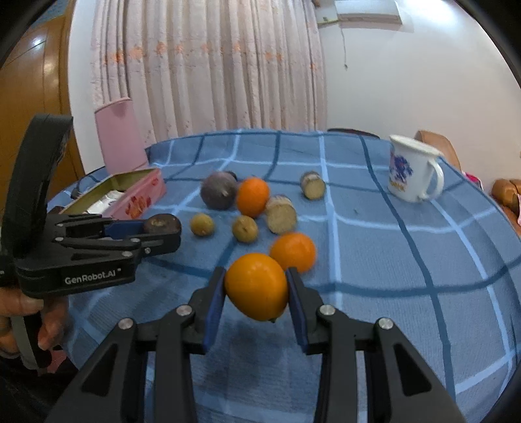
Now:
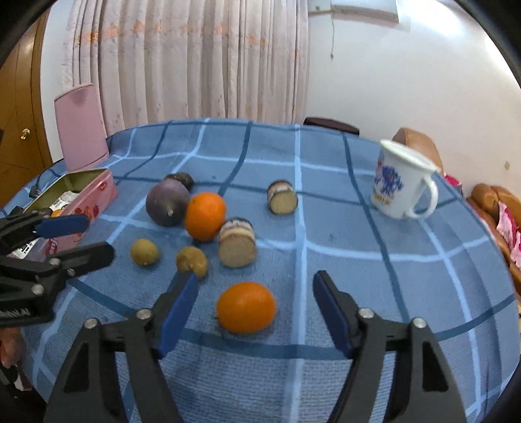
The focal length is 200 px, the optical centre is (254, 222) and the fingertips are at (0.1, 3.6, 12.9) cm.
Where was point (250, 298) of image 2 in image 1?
[297, 242]
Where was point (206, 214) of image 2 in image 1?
[254, 193]
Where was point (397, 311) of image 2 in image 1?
[417, 267]
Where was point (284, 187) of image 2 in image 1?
[314, 176]
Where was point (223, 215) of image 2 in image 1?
[268, 194]
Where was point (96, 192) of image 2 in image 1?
[148, 186]
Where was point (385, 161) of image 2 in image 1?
[395, 152]
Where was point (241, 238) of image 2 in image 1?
[285, 206]
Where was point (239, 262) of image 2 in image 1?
[284, 228]
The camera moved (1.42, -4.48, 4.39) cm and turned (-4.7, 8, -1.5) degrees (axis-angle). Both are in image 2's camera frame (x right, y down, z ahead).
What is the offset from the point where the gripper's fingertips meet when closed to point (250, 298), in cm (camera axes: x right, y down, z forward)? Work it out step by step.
Same point in image 1: (297, 242)
Lens distortion: small
Corrected for the turn = (297, 242) rotated by (4.7, -8, 1.5) degrees = (268, 226)
Shift in y = 226 - 298 = -72 px
Pixels from centre = 226 - 222 = 4 px
Depth = (focal length * move down - pixels from centre * move ahead) / shift = (200 * (-4.48) - 4 * 4.39) / (-72) = (-896 - 17.56) / (-72) = -913.56 / (-72) = 12.7 cm
Right of the camera ≈ -0.2 cm
Down from the camera ≈ 5.0 cm
Offset = (right, down, depth) - fingertips = (-0.2, 5.0, 12.7) - (0.1, 3.6, 12.9) = (-0.3, 1.4, -0.2) cm
Is that point where the fingertips would close? maybe
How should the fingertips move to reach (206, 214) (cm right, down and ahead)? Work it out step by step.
Same point in image 1: (254, 193)
Lens distortion: small
Corrected for the turn = (254, 193) rotated by (4.7, -8, 1.5) degrees = (227, 175)
Shift in y = 175 - 214 = -39 px
Pixels from centre = 175 - 222 = -47 px
Depth = (focal length * move down - pixels from centre * move ahead) / shift = (200 * (-4.48) - (-47) * 4.39) / (-39) = (-896 - (-206.33)) / (-39) = -689.67 / (-39) = 17.7 cm
Right of the camera = (x - centre x) * depth / focal length = (206 - 254) * 17.7 / 200 = -4.2 cm
Down from the camera = (y - centre y) * depth / focal length = (214 - 222) * 17.7 / 200 = -0.7 cm
Offset = (right, down, depth) - fingertips = (-4.2, -0.7, 17.7) - (0.1, 3.6, 12.9) = (-4.3, -4.3, 4.8) cm
Is that point where the fingertips would close? no
